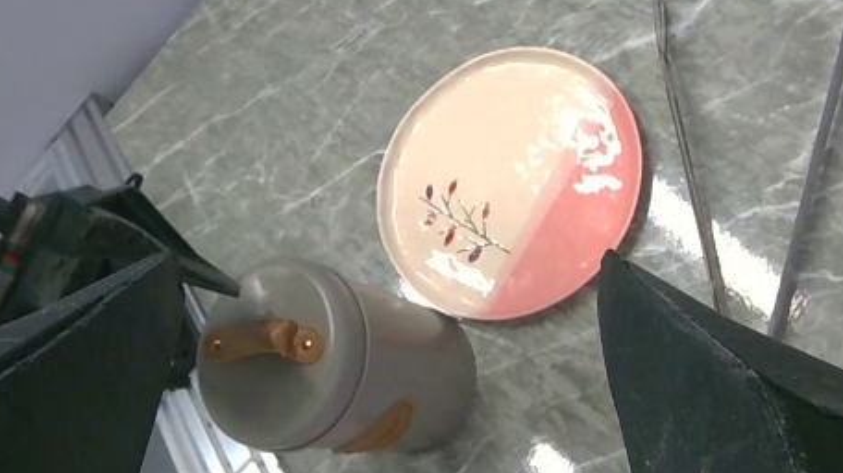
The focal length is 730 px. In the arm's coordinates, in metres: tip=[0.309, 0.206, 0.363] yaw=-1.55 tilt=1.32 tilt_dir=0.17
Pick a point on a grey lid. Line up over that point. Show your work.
Grey lid: pixel (272, 401)
Spot straight below the gripper: (705, 416)
Offset right in the image ≈ -0.191 m
Offset up in the image ≈ 0.003 m
Image right, in the arm's axes = (cos(yaw), sin(yaw)) = (cos(-1.55), sin(-1.55)) = (0.021, -1.000)
Image up, in the arm's axes = (-sin(yaw), cos(yaw)) = (1.000, 0.021)
Move = offset right × image right + offset up × image up = -0.191 × (0.021, -1.000) + 0.003 × (1.000, 0.021) = (-0.001, 0.191) m
New position = tip + move = (0.309, 0.206) + (-0.001, 0.191) = (0.308, 0.397) m
Distance to move = √((-0.001)² + 0.191²) = 0.191 m
Lined up before the move (within 0.02 m)? 0.191 ≥ 0.02, so no
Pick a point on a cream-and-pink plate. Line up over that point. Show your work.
Cream-and-pink plate: pixel (511, 180)
Spot straight below the gripper: (705, 416)
Offset right in the image ≈ -0.110 m
Offset up in the image ≈ 0.171 m
Image right, in the arm's axes = (cos(yaw), sin(yaw)) = (cos(-1.55), sin(-1.55)) = (0.021, -1.000)
Image up, in the arm's axes = (-sin(yaw), cos(yaw)) = (1.000, 0.021)
Move = offset right × image right + offset up × image up = -0.110 × (0.021, -1.000) + 0.171 × (1.000, 0.021) = (0.169, 0.114) m
New position = tip + move = (0.309, 0.206) + (0.169, 0.114) = (0.478, 0.320) m
Distance to move = √(0.169² + 0.114²) = 0.204 m
Lined up before the move (within 0.02 m)? 0.204 ≥ 0.02, so no
